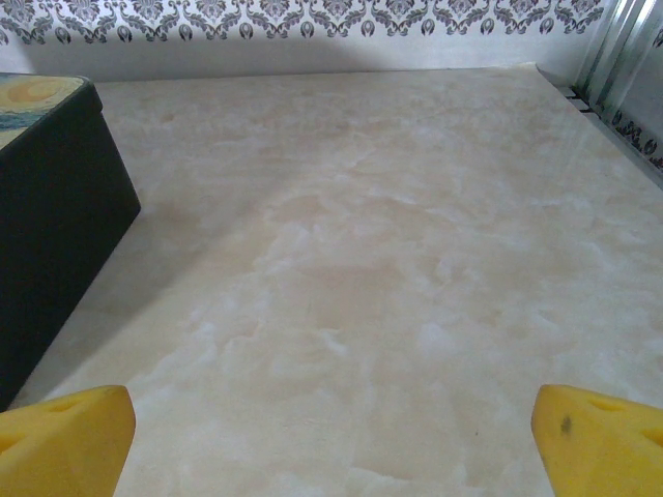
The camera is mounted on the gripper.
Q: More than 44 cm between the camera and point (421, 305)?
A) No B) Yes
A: A
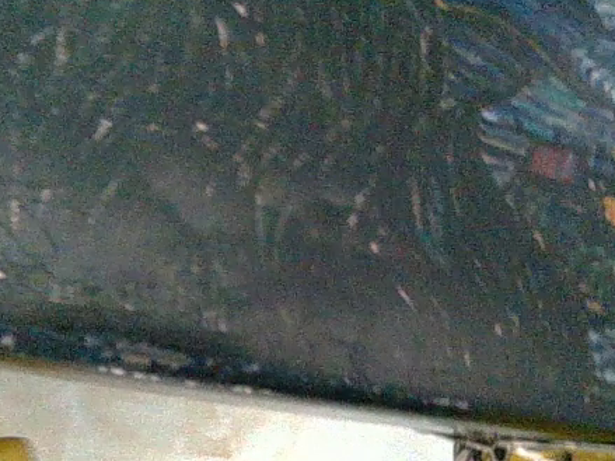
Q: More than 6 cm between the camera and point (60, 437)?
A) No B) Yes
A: B
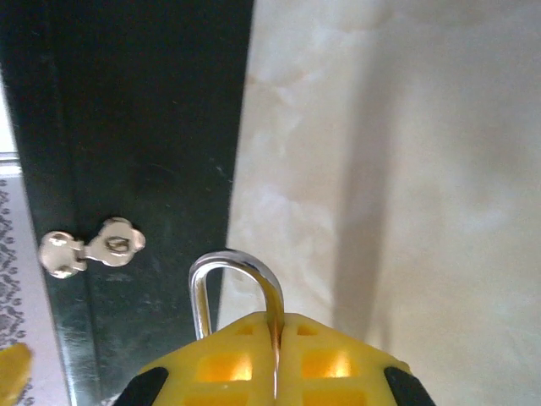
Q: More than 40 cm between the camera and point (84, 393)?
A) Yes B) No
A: B
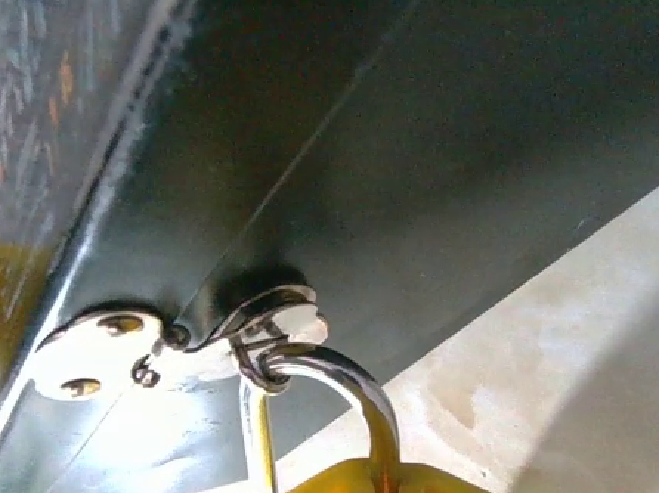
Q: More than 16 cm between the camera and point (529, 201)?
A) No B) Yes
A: A
